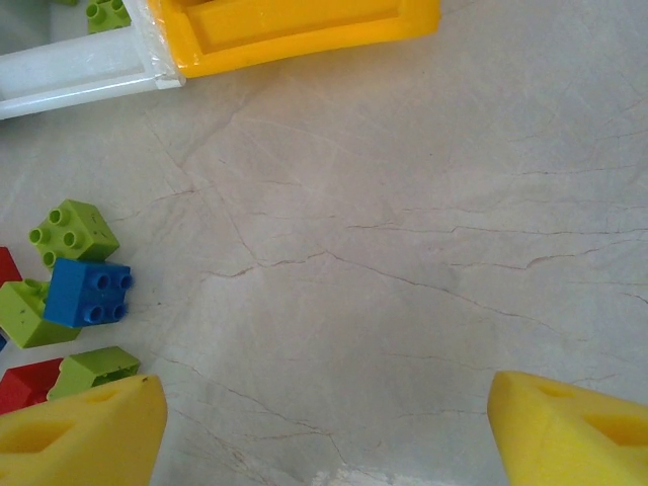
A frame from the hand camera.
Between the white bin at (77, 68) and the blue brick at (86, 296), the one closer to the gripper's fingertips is the blue brick.
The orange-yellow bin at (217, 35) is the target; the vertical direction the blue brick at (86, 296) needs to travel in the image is up.
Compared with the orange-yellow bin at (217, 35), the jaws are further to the right in the image.
